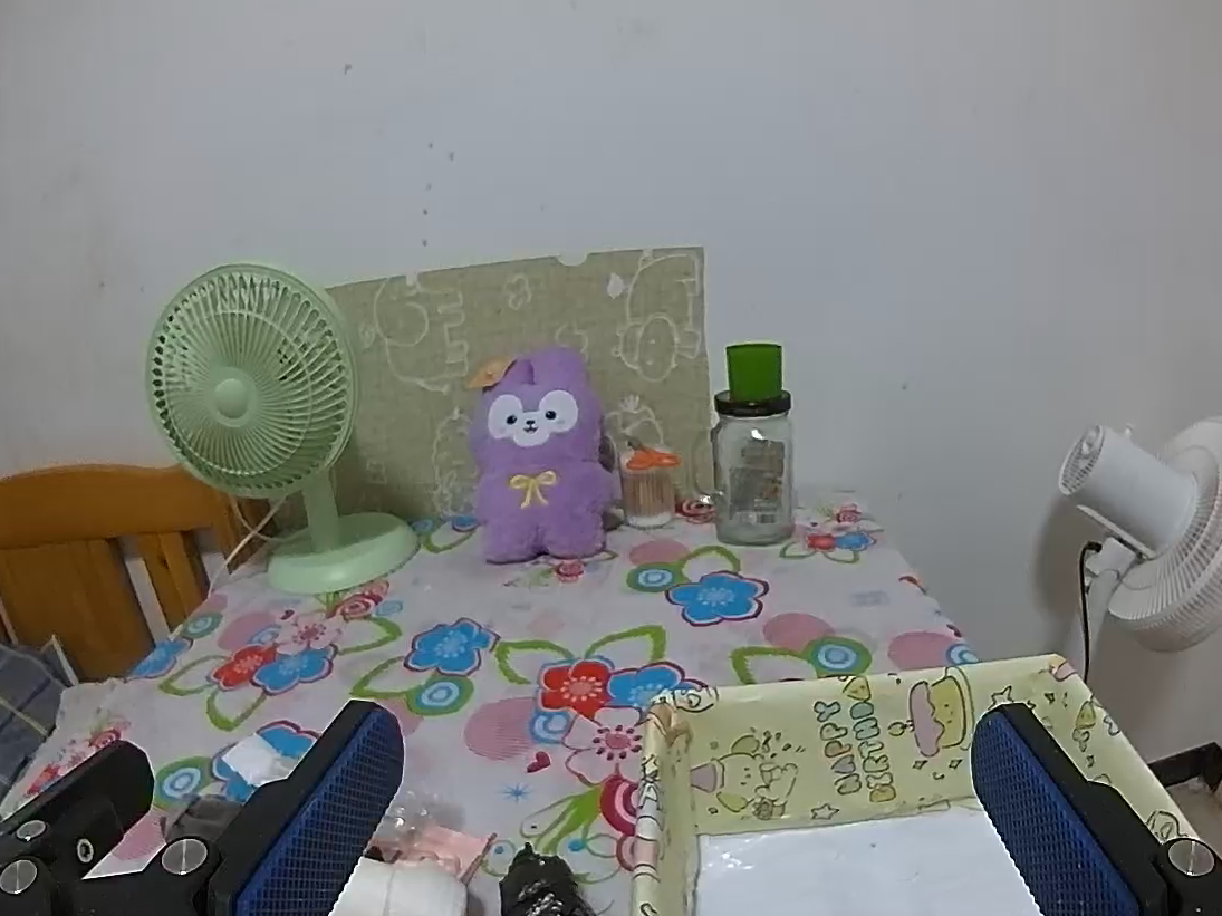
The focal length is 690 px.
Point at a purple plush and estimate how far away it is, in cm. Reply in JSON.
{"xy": [545, 490], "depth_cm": 64.6}
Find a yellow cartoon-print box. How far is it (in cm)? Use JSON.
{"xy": [867, 748], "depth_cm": 29.7}
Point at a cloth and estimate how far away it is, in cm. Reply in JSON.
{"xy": [520, 676], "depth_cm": 47.8}
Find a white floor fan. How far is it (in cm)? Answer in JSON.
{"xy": [1195, 516], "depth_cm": 61.4}
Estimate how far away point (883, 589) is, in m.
0.569
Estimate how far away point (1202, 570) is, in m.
0.570
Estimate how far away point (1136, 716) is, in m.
0.999
